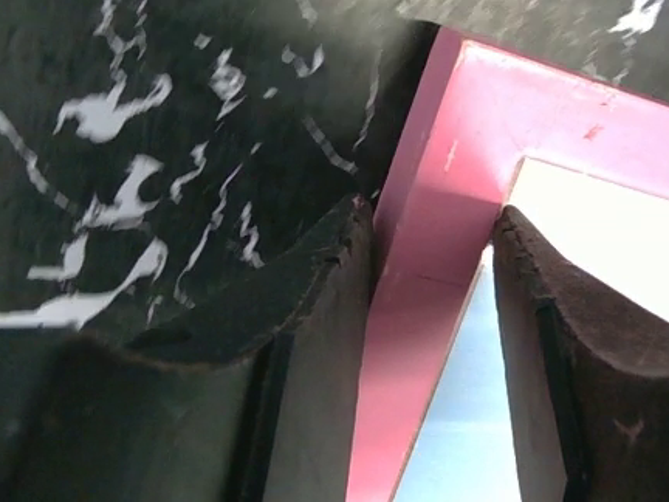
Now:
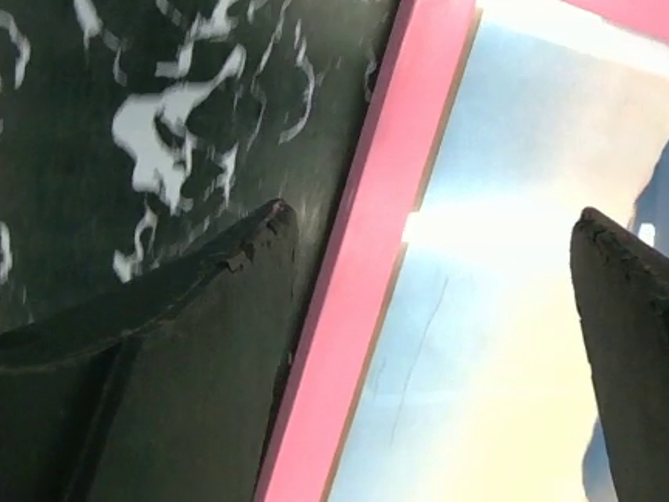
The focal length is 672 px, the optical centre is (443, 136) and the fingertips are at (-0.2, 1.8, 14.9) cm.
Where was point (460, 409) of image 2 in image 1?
out of view
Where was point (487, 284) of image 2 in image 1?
out of view
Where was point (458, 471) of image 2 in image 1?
out of view
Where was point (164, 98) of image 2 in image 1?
[41, 315]
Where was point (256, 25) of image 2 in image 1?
[184, 208]
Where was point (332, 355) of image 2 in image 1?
out of view
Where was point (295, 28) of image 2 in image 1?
[241, 212]
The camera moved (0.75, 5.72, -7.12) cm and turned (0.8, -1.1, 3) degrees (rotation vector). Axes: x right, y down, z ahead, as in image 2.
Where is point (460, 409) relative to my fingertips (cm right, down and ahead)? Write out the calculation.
In image 1: out of view, so can't triangulate
Depth by eye ≈ 27.3 cm
Right of the camera = (x - centre x) * depth / focal length = (460 - 443) * 27.3 / 672 = 0.7 cm
Down from the camera = (y - centre y) * depth / focal length = (409 - 136) * 27.3 / 672 = 11.1 cm
Offset = (right, down, depth) - fingertips = (0.7, 11.1, 27.3) - (-0.2, 1.8, 14.9) = (0.9, 9.3, 12.4) cm
Would closing now pinch that exact spot? no
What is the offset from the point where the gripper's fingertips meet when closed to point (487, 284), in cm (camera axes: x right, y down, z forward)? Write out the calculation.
In image 1: out of view, so can't triangulate
Depth by eye ≈ 26.2 cm
Right of the camera = (x - centre x) * depth / focal length = (487 - 443) * 26.2 / 672 = 1.7 cm
Down from the camera = (y - centre y) * depth / focal length = (284 - 136) * 26.2 / 672 = 5.8 cm
Offset = (right, down, depth) - fingertips = (1.7, 5.8, 26.2) - (-0.2, 1.8, 14.9) = (1.9, 4.0, 11.3) cm
Would closing now pinch that exact spot? no
